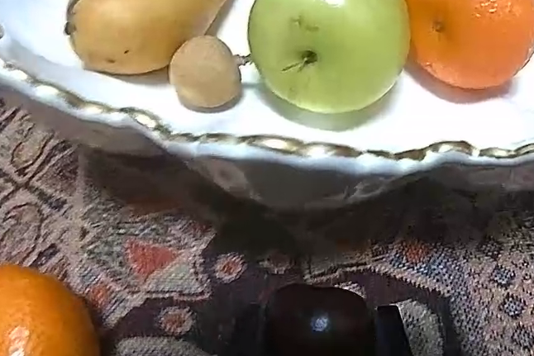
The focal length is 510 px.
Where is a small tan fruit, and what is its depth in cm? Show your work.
Pixel: (206, 71)
Opposite edges: (205, 35), (205, 111)
Size in pixels = 111 - 35 = 76 px
Physical size ≈ 2.4 cm
Distance from the camera = focal length × physical size / size in pixels = 510 × 2.4 / 76 = 16.1 cm
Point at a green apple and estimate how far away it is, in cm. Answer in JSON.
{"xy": [328, 32], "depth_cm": 13.1}
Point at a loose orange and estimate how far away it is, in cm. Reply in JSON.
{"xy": [14, 354], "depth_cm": 9.2}
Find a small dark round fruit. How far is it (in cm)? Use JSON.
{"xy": [321, 323], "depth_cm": 10.7}
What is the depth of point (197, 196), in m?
0.152
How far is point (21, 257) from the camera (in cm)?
13.8
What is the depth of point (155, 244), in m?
0.143
